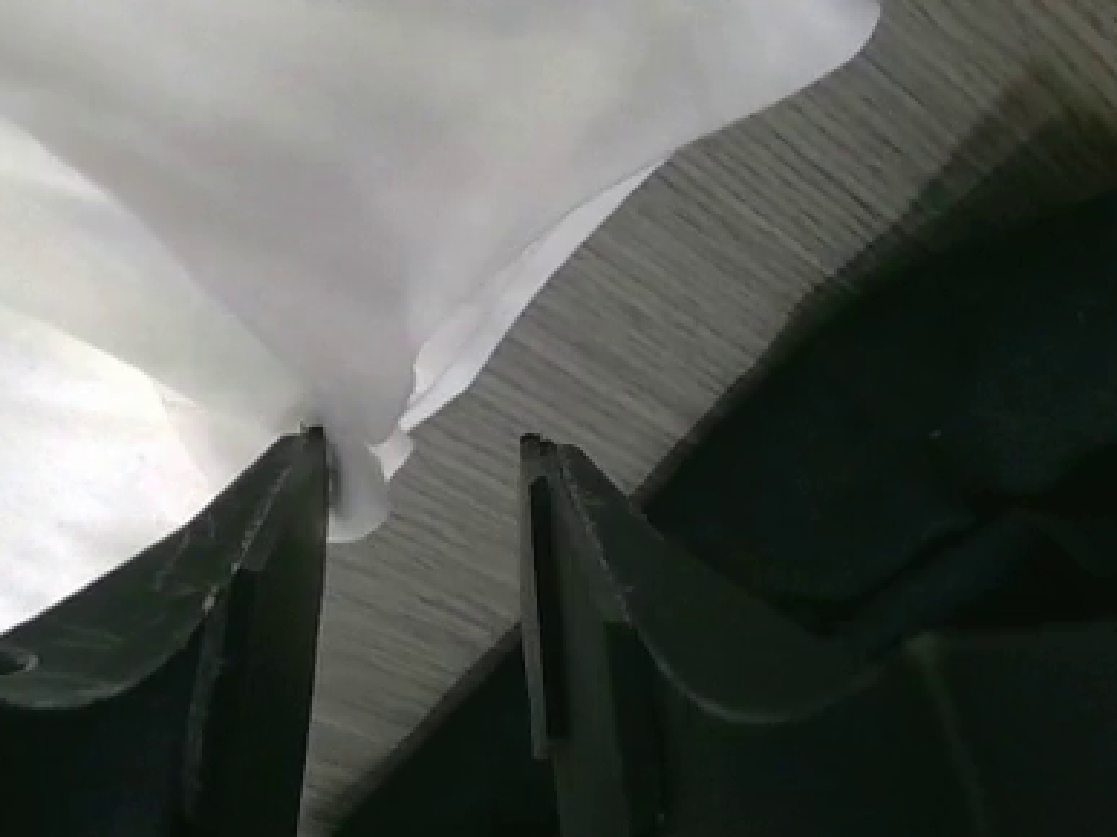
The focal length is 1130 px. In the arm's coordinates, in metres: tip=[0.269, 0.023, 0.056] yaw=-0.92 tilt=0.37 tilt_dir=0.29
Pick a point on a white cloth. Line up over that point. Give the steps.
White cloth: at (88, 62)
Spot straight below the gripper: (398, 315)
Error right in the picture ≈ -0.042 m
Error up in the picture ≈ 0.044 m
Picture right, in the arm's axes = (cos(yaw), sin(yaw)) = (cos(-0.92), sin(-0.92)) = (0.606, -0.796)
Picture up, in the arm's axes = (-sin(yaw), cos(yaw)) = (0.796, 0.606)
Move = error right × picture right + error up × picture up = -0.042 × (0.606, -0.796) + 0.044 × (0.796, 0.606) = (0.010, 0.060) m
Goal = tip + move = (0.269, 0.023) + (0.010, 0.060) = (0.279, 0.083) m
Distance to move = √(0.010² + 0.060²) = 0.061 m
Lined up to begin with (within 0.02 m)? 0.061 ≥ 0.02, so no
